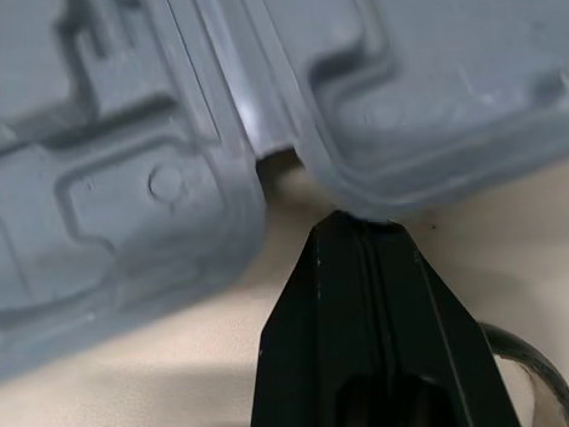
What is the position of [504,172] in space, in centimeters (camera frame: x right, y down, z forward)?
(3.7, -0.7, 7.7)

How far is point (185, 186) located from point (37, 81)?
3.1cm

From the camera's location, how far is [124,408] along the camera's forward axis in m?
0.105

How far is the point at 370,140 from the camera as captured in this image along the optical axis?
80 millimetres

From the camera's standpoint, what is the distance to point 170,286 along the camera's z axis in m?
0.085

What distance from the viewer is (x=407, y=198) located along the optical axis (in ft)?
0.256

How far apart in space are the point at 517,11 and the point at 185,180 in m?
0.067

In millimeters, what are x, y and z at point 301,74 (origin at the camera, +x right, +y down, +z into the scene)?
(3, -23, 77)

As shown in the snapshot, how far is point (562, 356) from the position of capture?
9.4 centimetres

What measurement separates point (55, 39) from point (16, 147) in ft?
0.072

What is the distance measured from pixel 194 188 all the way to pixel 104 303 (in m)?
0.026

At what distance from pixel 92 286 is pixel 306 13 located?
0.061 metres

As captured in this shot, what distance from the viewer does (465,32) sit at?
0.264 feet

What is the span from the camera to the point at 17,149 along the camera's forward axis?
0.090 meters

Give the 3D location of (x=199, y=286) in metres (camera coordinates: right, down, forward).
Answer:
(-0.015, 0.013, 0.084)

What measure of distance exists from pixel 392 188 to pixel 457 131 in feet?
0.050

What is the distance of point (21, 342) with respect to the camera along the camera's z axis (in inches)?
3.42

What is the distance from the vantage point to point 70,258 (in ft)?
0.291
